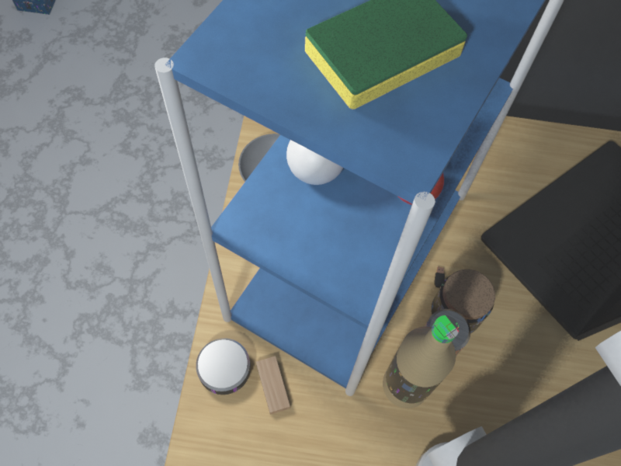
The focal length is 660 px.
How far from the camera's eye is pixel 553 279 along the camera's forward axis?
3.745ft

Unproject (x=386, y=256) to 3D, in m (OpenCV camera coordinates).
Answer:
(0.094, 0.029, 0.807)

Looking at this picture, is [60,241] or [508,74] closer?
[508,74]

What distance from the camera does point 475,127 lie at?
896 mm

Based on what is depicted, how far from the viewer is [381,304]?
2.202ft

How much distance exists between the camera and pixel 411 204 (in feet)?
2.689

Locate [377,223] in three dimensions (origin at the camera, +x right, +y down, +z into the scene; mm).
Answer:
(84, -12, 827)

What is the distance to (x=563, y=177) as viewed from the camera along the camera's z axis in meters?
1.234

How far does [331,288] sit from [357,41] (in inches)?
13.61

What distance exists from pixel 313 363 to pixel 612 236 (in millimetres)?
586

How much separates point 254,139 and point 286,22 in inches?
26.74

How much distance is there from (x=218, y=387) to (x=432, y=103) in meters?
0.647

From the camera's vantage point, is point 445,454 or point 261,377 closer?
point 445,454

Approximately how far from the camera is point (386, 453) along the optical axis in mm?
1018

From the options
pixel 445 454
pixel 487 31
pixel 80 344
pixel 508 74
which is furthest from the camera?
pixel 80 344

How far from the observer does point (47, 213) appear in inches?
77.16

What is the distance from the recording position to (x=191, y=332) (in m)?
1.814
